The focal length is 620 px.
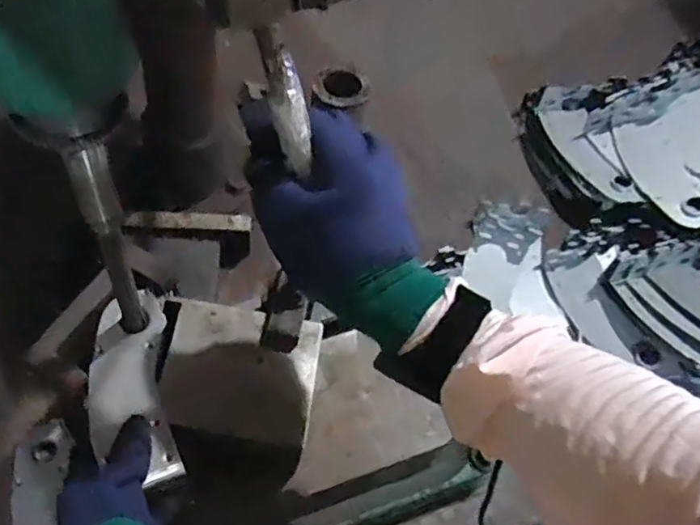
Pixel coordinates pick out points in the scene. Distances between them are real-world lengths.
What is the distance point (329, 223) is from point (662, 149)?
2.045 feet

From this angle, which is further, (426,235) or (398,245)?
(426,235)

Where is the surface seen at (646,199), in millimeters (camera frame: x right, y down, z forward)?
(340, -68, 812)

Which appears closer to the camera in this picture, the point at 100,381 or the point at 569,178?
the point at 100,381

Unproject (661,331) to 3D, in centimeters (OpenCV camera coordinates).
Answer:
(32.8, 7.9, 72.9)

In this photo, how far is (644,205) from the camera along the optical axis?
2.676 feet

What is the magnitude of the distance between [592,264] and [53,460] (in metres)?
0.64

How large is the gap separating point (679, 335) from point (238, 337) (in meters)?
0.48

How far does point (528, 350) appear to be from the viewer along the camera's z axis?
0.35 metres

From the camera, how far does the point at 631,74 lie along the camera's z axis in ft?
3.61

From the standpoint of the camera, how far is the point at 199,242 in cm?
63.0

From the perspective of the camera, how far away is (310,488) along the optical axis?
55.9cm

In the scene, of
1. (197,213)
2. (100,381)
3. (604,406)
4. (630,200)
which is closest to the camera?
(604,406)

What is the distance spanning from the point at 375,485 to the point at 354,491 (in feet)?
0.07

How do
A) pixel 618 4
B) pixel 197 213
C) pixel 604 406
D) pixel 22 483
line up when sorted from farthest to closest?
pixel 618 4 → pixel 197 213 → pixel 22 483 → pixel 604 406

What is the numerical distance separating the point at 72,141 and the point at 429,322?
221mm

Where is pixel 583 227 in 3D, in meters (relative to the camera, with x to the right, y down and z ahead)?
(0.280, -0.037, 0.836)

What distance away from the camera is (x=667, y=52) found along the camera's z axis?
3.549ft

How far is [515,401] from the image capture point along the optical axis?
0.35m

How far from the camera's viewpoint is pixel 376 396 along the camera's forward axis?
0.60m

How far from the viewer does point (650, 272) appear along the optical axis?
2.488 feet

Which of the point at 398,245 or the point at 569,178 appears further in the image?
the point at 569,178

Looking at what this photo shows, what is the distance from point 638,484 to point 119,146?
52.6 centimetres
